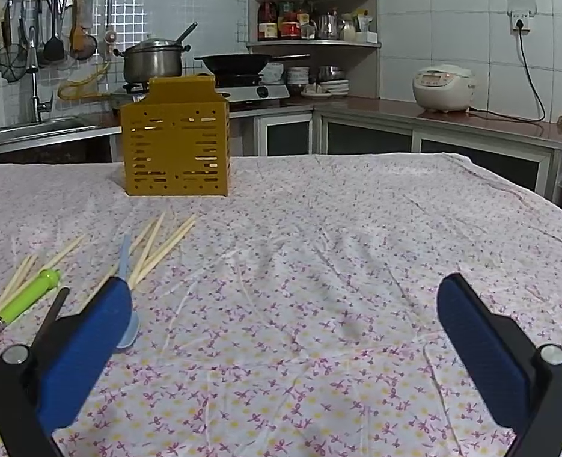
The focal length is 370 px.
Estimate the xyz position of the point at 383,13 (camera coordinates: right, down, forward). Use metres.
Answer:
(0.582, -1.182, 1.760)

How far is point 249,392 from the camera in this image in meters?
0.205

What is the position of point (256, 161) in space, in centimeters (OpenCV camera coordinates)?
(-4.6, -12.4, 67.7)

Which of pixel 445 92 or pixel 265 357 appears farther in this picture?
pixel 445 92

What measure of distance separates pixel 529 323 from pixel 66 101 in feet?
5.717

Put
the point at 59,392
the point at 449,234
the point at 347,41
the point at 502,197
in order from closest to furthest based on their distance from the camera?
the point at 59,392 → the point at 449,234 → the point at 502,197 → the point at 347,41

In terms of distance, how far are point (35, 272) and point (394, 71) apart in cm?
198.2

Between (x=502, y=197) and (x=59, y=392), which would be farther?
(x=502, y=197)

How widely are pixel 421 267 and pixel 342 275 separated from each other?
3.07 inches

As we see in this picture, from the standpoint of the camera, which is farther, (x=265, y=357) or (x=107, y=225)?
(x=107, y=225)

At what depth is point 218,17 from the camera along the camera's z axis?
1.747m

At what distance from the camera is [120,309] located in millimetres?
101

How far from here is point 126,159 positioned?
0.494 meters

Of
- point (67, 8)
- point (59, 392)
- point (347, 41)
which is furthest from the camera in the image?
point (347, 41)

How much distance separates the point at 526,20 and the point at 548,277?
156.4 cm

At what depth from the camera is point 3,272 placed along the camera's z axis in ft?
0.954

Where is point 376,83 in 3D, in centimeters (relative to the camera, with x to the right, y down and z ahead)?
(55.3, -81.5, 195.4)

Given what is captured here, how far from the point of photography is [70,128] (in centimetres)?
111.7

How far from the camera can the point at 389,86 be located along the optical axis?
1.901 meters

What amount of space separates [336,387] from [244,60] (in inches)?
61.08

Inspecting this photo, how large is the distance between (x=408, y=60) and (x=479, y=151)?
0.911 m

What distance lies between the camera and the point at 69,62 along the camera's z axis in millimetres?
1321

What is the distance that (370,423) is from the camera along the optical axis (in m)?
0.180
